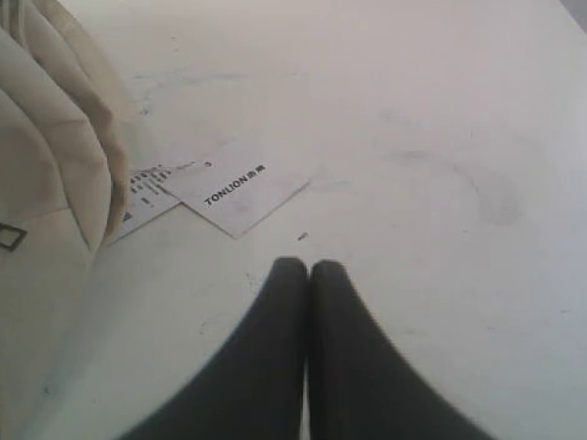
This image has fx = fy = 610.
What is the forward (approach-axis) distance from the jaw tips to the label @ (238, 185)? Answer: 25.1 cm
How far should you strafe to line up with the label @ (238, 185)? Answer: left 4.1 cm
